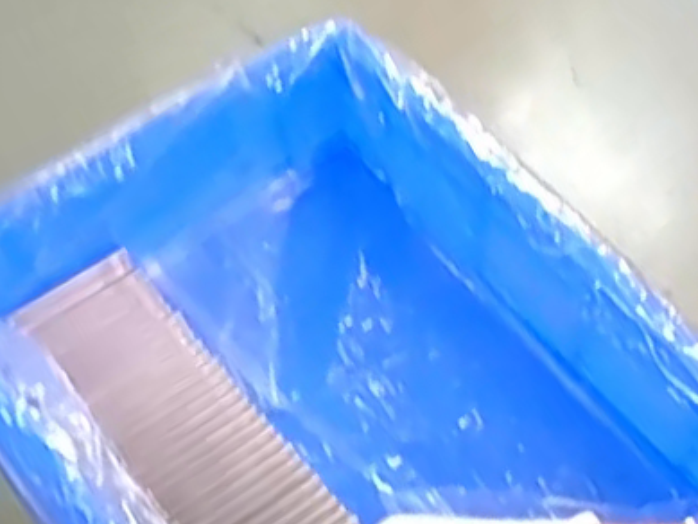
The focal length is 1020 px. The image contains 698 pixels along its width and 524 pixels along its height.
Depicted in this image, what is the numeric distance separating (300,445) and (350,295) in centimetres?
10.6

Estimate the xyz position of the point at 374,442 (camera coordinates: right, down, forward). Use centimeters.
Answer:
(1.5, 10.9, 61.6)

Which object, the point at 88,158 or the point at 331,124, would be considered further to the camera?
the point at 331,124

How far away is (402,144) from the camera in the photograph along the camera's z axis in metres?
0.64

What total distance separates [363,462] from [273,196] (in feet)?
0.65

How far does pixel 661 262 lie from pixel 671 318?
2.473ft

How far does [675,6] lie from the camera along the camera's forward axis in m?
1.24

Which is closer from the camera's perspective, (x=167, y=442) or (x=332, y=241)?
(x=167, y=442)

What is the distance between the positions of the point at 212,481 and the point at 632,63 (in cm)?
82.4

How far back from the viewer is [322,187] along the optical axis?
2.353ft

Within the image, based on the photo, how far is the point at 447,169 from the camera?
2.043 feet

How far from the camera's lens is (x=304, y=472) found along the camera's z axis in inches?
22.58

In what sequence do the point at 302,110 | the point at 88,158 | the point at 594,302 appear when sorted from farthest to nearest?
the point at 302,110
the point at 88,158
the point at 594,302

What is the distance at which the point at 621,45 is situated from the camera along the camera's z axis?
3.940ft

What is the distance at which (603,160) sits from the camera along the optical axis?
4.030 feet

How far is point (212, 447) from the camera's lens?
1.950 feet

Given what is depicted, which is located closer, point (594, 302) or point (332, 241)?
point (594, 302)

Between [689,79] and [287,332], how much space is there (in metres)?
0.77

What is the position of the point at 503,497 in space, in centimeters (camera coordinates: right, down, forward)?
(9.0, 13.9, 58.8)

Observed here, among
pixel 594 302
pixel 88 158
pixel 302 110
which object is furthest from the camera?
pixel 302 110

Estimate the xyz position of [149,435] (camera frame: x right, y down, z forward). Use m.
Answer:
(-0.113, 0.100, 0.603)

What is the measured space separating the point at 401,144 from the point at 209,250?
152 mm

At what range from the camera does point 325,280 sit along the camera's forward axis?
681 mm
